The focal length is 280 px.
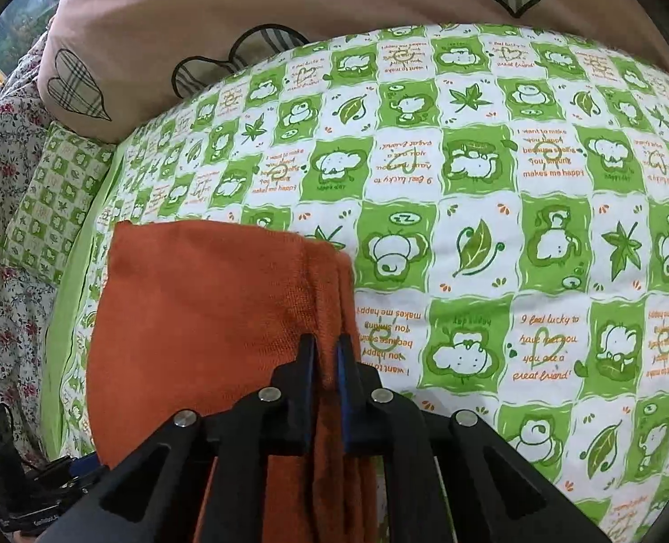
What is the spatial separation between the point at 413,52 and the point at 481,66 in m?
0.051

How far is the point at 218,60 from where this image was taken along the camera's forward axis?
0.221 m

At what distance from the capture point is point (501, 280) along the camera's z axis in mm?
109

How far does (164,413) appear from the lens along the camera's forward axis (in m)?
0.118

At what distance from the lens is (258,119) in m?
0.196

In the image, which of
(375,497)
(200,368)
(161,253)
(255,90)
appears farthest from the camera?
(255,90)

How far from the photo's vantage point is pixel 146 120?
1.066 ft

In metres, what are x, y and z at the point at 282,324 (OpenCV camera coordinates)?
(-0.022, 0.023, 0.115)

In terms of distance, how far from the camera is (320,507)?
0.278 ft

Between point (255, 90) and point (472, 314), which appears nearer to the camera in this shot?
point (472, 314)

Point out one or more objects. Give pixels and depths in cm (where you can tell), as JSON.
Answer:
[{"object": "smaller pillow", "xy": [54, 200]}, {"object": "garment", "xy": [219, 298], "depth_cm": 13.0}]

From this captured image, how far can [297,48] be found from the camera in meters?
0.191

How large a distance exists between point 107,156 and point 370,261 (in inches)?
24.21

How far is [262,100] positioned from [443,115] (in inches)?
5.92

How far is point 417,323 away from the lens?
0.125 metres

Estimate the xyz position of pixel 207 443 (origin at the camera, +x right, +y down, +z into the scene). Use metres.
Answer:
(-0.036, 0.049, 0.061)

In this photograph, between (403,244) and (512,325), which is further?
(403,244)

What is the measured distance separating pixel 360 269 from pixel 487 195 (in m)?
0.075
